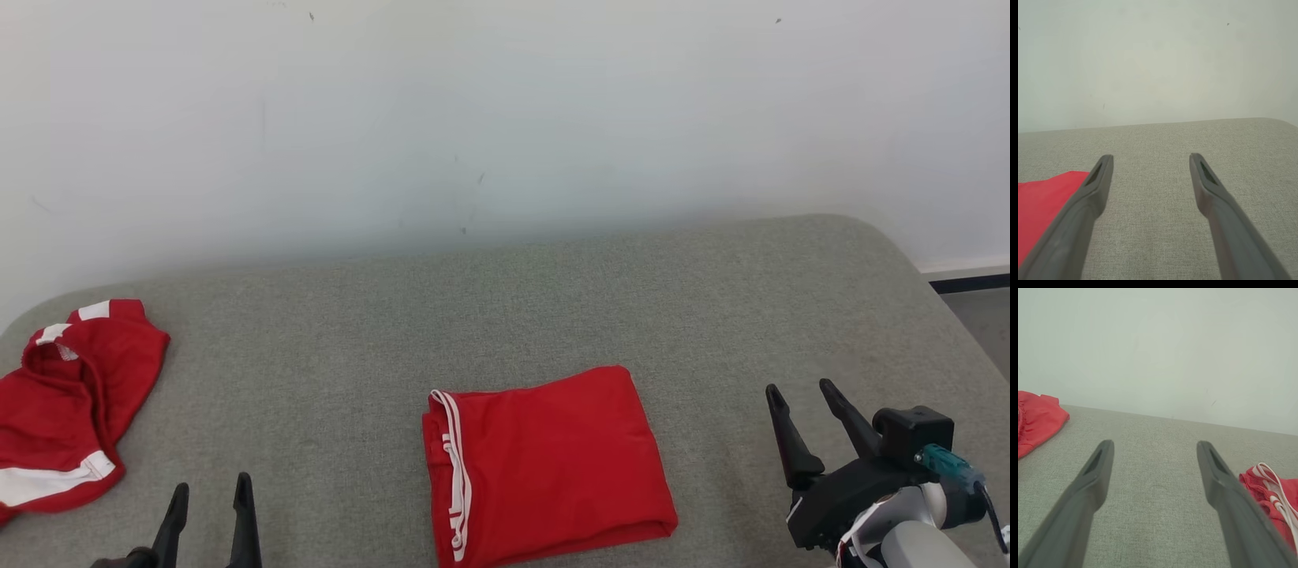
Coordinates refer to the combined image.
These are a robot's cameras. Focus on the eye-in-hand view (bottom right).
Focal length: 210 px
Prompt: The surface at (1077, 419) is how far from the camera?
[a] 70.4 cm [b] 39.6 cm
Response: [b] 39.6 cm

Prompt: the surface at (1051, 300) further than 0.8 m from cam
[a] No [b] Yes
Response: [a] No

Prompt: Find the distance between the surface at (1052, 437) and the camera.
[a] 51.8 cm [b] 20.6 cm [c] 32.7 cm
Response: [c] 32.7 cm

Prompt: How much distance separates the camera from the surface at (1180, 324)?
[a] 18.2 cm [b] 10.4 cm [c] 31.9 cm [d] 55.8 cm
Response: [d] 55.8 cm

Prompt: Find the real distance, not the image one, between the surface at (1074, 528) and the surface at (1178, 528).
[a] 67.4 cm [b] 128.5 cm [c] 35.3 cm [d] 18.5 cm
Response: [d] 18.5 cm

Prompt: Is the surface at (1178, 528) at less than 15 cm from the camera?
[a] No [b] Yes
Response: [a] No

